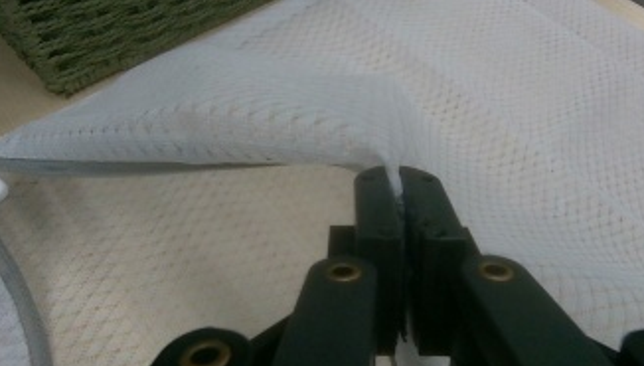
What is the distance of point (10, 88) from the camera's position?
0.788ft

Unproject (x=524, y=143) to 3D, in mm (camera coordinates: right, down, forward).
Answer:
(119, -23, 243)

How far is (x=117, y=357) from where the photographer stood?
17.4 centimetres

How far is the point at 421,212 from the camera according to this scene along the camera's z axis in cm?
8.8

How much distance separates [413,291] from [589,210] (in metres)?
0.189

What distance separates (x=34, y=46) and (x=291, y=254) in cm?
15.8

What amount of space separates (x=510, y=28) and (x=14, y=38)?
301 millimetres

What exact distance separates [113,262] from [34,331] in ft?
0.119

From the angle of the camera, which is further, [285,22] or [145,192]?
[285,22]

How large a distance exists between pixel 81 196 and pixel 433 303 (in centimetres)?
18.6

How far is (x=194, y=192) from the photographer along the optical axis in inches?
8.41

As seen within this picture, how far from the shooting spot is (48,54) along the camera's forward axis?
218mm

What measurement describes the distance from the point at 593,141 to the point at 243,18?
230mm

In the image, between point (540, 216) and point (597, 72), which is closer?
point (540, 216)

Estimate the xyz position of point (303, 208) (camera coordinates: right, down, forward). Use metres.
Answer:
(-0.009, 0.012, 0.213)

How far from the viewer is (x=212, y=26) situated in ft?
0.879

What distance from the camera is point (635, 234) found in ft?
0.708

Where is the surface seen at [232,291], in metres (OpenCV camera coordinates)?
(-0.038, 0.047, 0.190)

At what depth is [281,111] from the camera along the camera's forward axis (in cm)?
15.9

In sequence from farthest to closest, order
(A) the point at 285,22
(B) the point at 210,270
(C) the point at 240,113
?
1. (A) the point at 285,22
2. (B) the point at 210,270
3. (C) the point at 240,113

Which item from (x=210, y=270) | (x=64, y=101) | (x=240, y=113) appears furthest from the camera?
(x=64, y=101)

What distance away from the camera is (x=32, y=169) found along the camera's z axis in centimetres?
20.4

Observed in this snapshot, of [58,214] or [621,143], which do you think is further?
[621,143]
